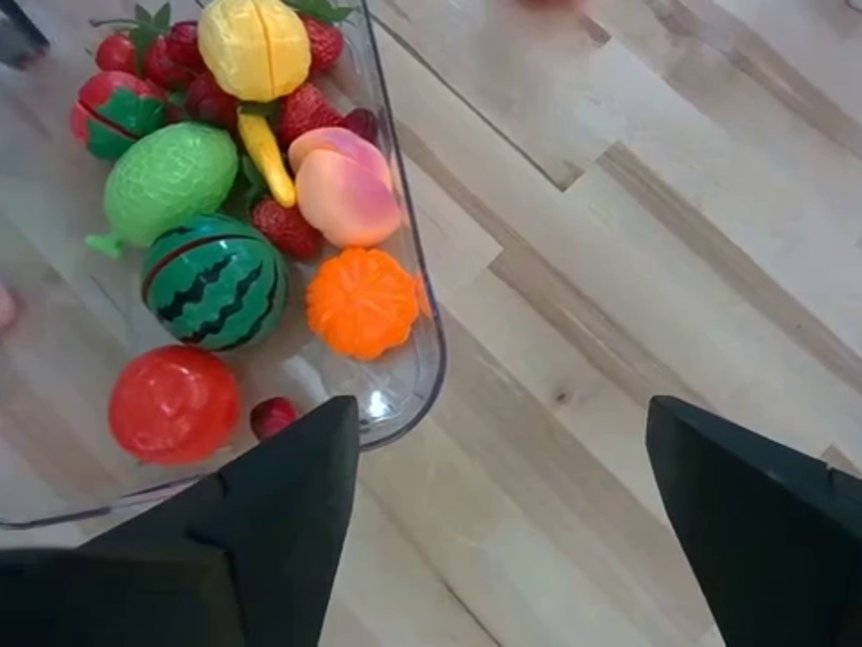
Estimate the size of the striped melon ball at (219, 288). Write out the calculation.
Actual span ≈ 5.8 cm
Edges: (165, 234), (264, 333)
Apparent span = √((264 - 165)² + (333 - 234)²) = 140 px
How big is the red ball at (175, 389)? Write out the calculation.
Actual span ≈ 5.1 cm
Edges: (175, 345), (175, 464)
Apparent span = 464 - 345 = 119 px
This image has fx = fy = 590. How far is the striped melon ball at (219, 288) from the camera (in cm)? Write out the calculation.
Depth = focal length × actual span / apparent span = 590 × 5.8 / 140 = 24.4 cm
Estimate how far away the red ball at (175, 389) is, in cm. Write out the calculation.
Depth = focal length × actual span / apparent span = 590 × 5.1 / 119 = 25.3 cm
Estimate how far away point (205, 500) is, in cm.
6.6
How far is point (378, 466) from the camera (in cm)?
28.9
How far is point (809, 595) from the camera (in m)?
0.067
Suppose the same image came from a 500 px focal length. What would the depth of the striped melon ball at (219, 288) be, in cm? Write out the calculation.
Depth = focal length × actual span / apparent span = 500 × 5.8 / 140 = 20.7 cm
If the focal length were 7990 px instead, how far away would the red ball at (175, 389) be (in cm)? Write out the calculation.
Depth = focal length × actual span / apparent span = 7990 × 5.1 / 119 = 342.4 cm
